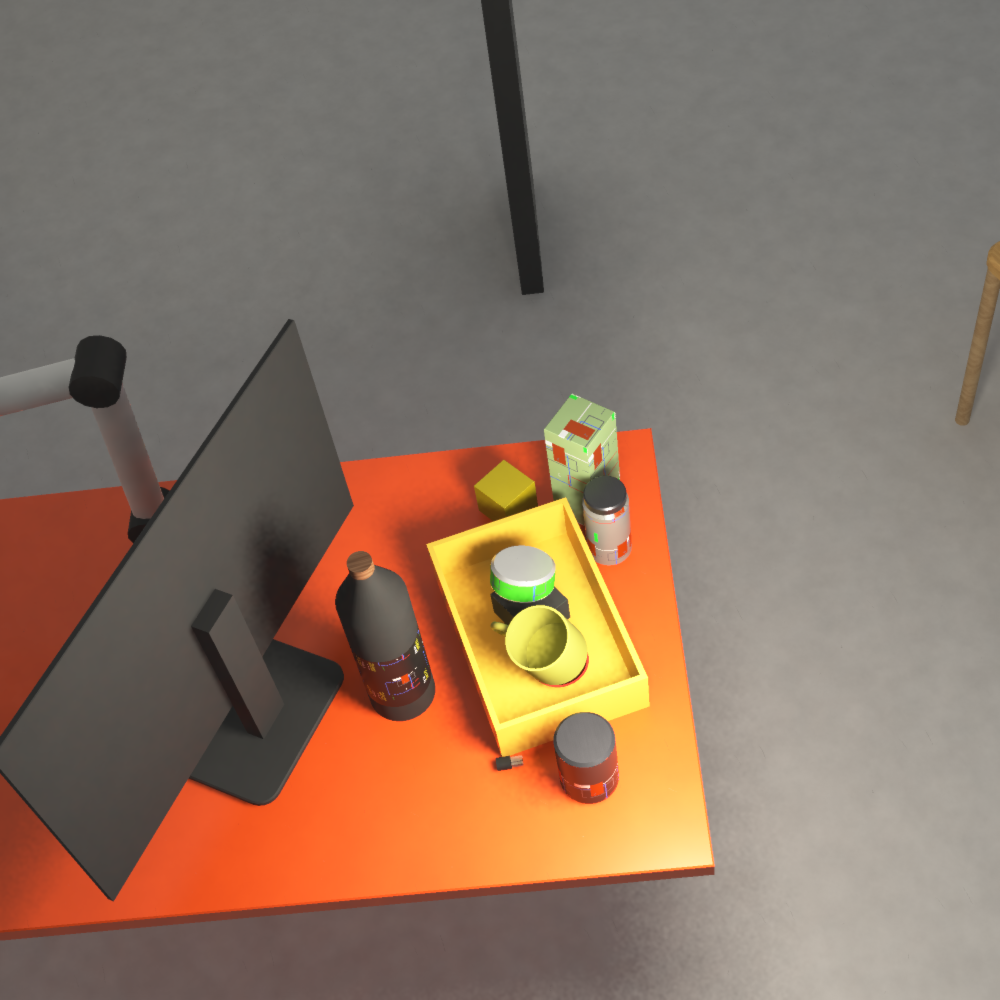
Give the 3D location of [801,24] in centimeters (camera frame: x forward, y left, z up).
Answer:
(377.2, -75.5, 119.0)

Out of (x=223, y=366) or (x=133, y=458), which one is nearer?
(x=133, y=458)

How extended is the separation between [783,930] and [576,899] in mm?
341

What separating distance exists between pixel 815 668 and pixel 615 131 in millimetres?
1518

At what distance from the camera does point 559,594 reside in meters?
1.988

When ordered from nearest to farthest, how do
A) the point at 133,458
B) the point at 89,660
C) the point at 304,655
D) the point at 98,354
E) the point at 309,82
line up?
1. the point at 89,660
2. the point at 98,354
3. the point at 133,458
4. the point at 304,655
5. the point at 309,82

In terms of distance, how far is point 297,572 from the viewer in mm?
1967

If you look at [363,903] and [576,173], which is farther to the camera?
[576,173]

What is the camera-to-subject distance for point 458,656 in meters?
2.008

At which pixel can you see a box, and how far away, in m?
[580, 449], 1.961 m

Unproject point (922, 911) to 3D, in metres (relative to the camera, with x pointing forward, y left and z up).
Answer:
(2.438, -0.683, -0.666)

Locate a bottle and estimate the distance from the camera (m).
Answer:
(385, 639), 1.796 m

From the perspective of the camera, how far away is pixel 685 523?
2930 mm

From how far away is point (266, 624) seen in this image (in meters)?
1.928

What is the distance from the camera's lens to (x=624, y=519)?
199.0 centimetres

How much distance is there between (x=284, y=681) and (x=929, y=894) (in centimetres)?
115.5

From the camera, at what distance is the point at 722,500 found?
9.686ft

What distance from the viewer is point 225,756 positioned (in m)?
1.947

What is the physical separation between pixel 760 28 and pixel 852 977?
238.9 centimetres
